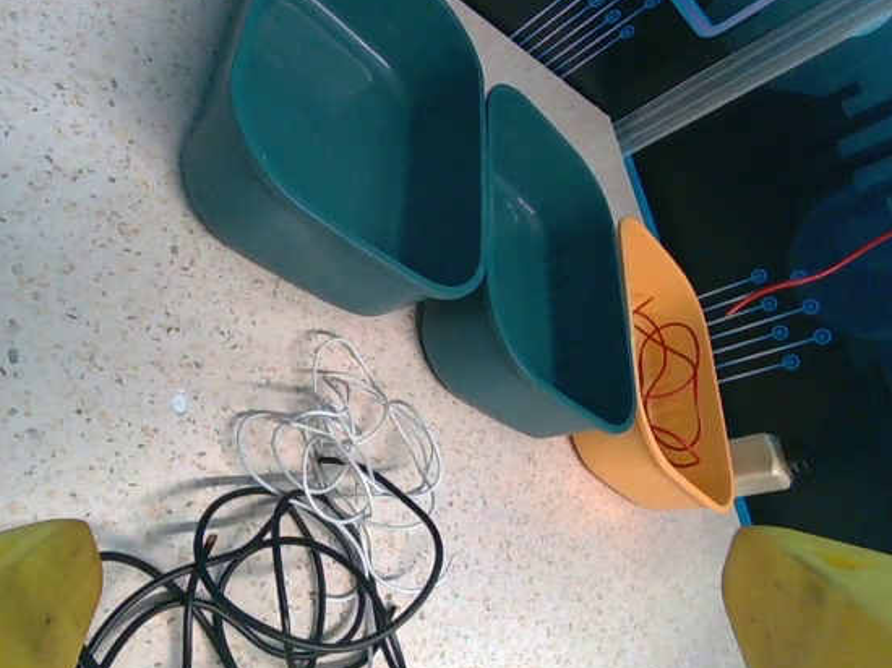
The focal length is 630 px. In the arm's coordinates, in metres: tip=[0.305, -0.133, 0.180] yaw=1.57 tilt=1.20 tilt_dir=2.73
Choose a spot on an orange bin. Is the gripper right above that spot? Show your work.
Orange bin: pixel (633, 461)
Where the gripper would land: (19, 631)
Error right in the image ≈ 0.350 m
Error up in the image ≈ 0.135 m
Image right, in the arm's axes = (cos(yaw), sin(yaw)) = (cos(1.57), sin(1.57)) = (0.001, 1.000)
Image up, in the arm's axes = (-sin(yaw), cos(yaw)) = (-1.000, 0.001)
Move = error right · image right + error up · image up = 0.350 · (0.001, 1.000) + 0.135 · (-1.000, 0.001) = (-0.135, 0.350) m
Goal = tip + move = (0.305, -0.133) + (-0.135, 0.350) = (0.170, 0.217) m
Distance to move = √((-0.135)² + 0.350²) = 0.375 m
Lined up (within 0.02 m)? 0.375 ≥ 0.02, so no
